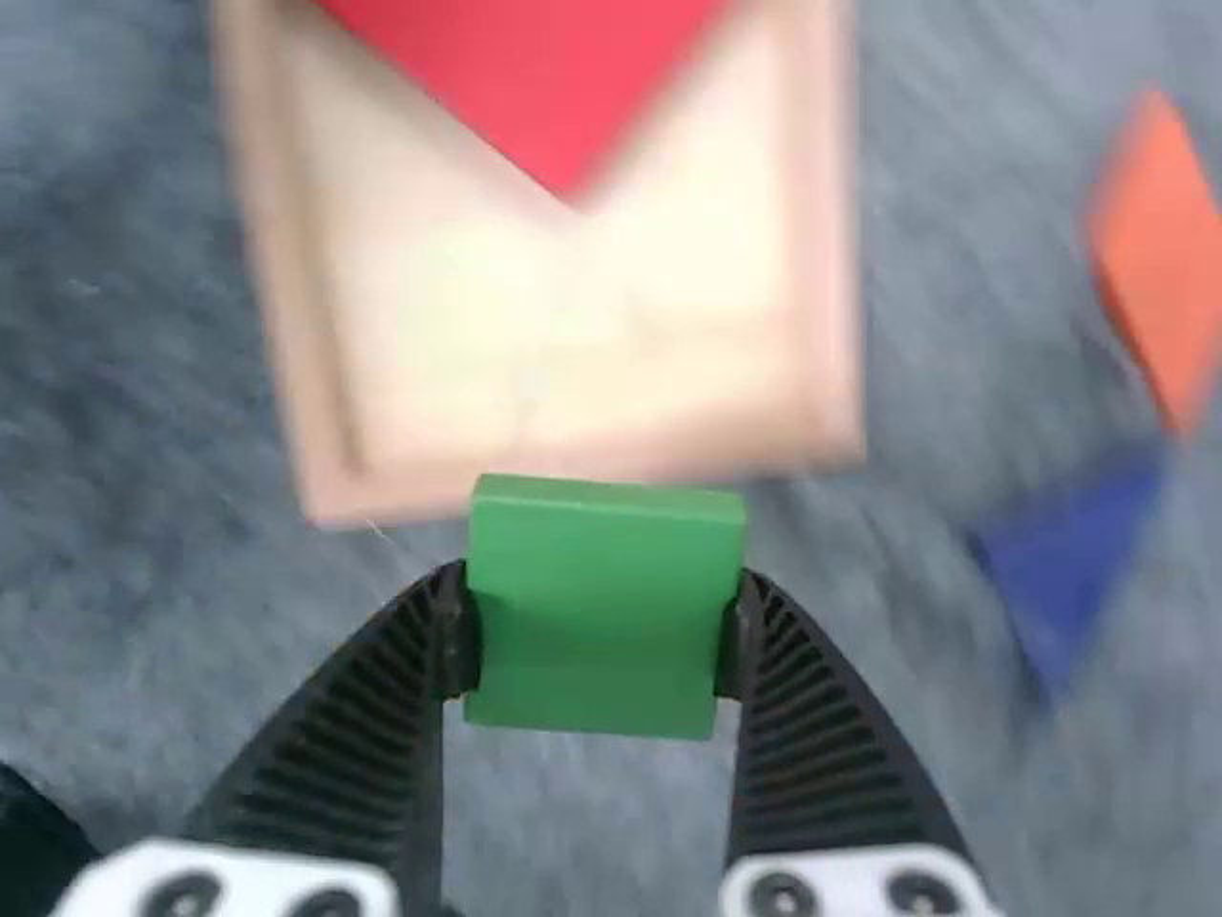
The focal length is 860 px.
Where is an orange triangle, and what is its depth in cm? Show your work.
Position in the image: (1156, 224)
Endpoints: (1156, 92), (1156, 400)
Apparent span = 400 - 92 = 308 px
Real span ~ 6.7 cm
Depth = focal length * real span / apparent span = 860 * 6.7 / 308 = 18.7 cm
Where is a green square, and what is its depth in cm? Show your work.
Position in the image: (604, 583)
Endpoints: (476, 599), (720, 616)
Apparent span = sqrt((720 - 476)**2 + (616 - 599)**2) = 245 px
Real span ~ 3.5 cm
Depth = focal length * real span / apparent span = 860 * 3.5 / 245 = 12.3 cm
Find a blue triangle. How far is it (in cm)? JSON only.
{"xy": [1054, 554], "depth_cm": 20.4}
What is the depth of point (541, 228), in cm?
18.6
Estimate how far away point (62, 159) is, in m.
0.181
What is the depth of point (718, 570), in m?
0.121
